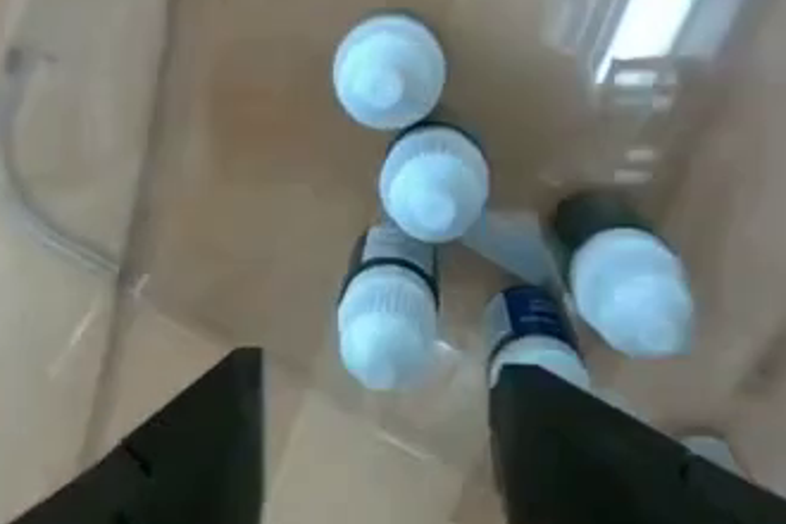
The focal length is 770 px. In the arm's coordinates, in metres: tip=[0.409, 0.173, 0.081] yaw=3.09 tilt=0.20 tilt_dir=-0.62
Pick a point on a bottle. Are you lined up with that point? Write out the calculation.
Bottle: pixel (387, 308)
Spot straight below the gripper: (398, 334)
Offset right in the picture ≈ -0.002 m
Offset up in the picture ≈ 0.004 m
Picture right, in the arm's axes = (cos(yaw), sin(yaw)) = (cos(3.09), sin(3.09)) = (-0.999, 0.052)
Picture up, in the arm's axes = (-sin(yaw), cos(yaw)) = (-0.052, -0.999)
Move = offset right × picture right + offset up × picture up = -0.002 × (-0.999, 0.052) + 0.004 × (-0.052, -0.999) = (0.002, -0.004) m
New position = tip + move = (0.409, 0.173) + (0.002, -0.004) = (0.411, 0.169) m
Distance to move = √(0.002² + (-0.004)²) = 0.004 m
Lined up (within 0.02 m)? 0.004 < 0.02, so yes
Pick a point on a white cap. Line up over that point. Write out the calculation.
White cap: pixel (391, 63)
Spot straight below the gripper: (398, 334)
Offset right in the picture ≈ -0.002 m
Offset up in the picture ≈ 0.045 m
Picture right, in the arm's axes = (cos(yaw), sin(yaw)) = (cos(3.09), sin(3.09)) = (-0.999, 0.052)
Picture up, in the arm's axes = (-sin(yaw), cos(yaw)) = (-0.052, -0.999)
Move = offset right × picture right + offset up × picture up = -0.002 × (-0.999, 0.052) + 0.045 × (-0.052, -0.999) = (0.000, -0.045) m
New position = tip + move = (0.409, 0.173) + (0.000, -0.045) = (0.409, 0.128) m
Distance to move = √(0.000² + (-0.045)²) = 0.045 m
Lined up already (within 0.02 m)? 0.045 ≥ 0.02, so no
